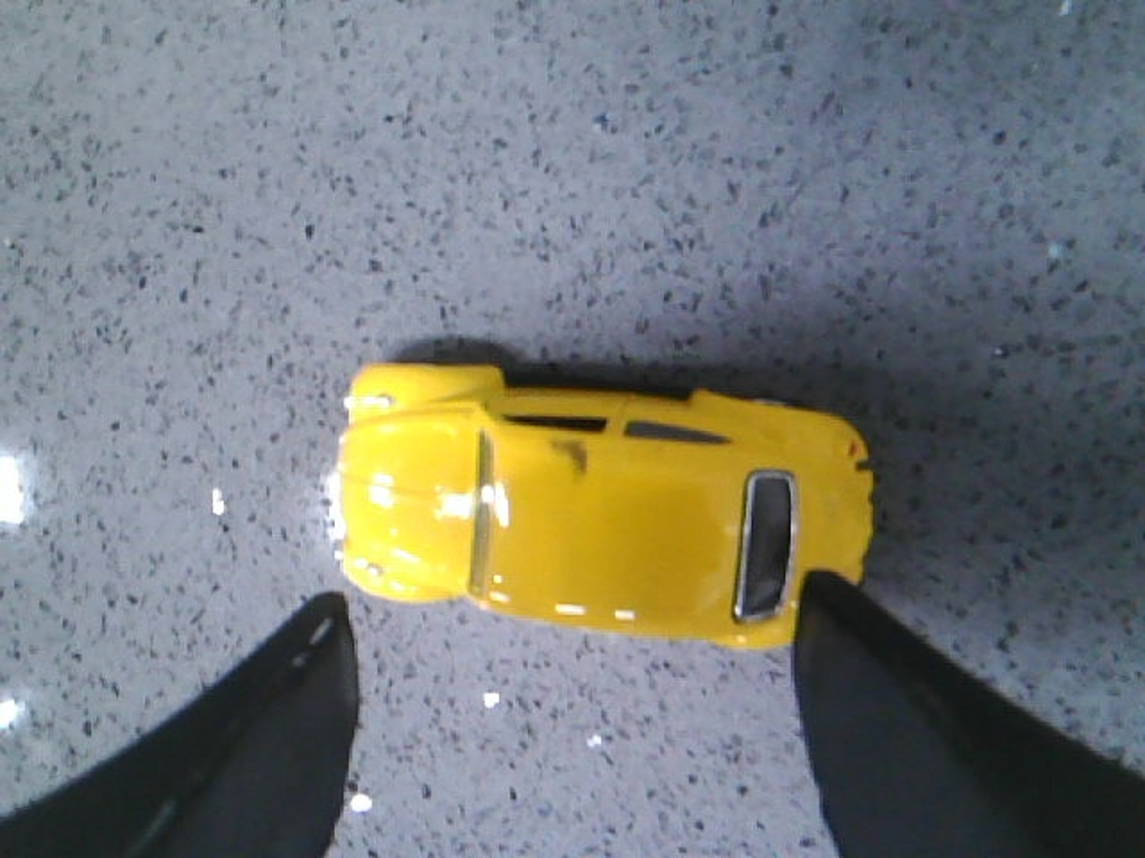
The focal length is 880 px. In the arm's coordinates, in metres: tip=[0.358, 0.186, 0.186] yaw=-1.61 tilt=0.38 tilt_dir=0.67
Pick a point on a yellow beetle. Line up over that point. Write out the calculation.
Yellow beetle: at (630, 513)
Spot straight below the gripper: (641, 575)
Error right in the picture ≈ -0.001 m
Error up in the picture ≈ 0.011 m
Picture right, in the arm's axes = (cos(yaw), sin(yaw)) = (cos(-1.61), sin(-1.61)) = (-0.039, -0.999)
Picture up, in the arm's axes = (-sin(yaw), cos(yaw)) = (0.999, -0.039)
Move = error right * picture right + error up * picture up = -0.001 * (-0.039, -0.999) + 0.011 * (0.999, -0.039) = (0.011, 0.001) m
Goal = tip + move = (0.358, 0.186) + (0.011, 0.001) = (0.369, 0.187) m
Distance to move = sqrt(0.011^2 + 0.001^2) = 0.011 m
Lined up to begin with (within 0.02 m)? 0.011 < 0.02, so yes
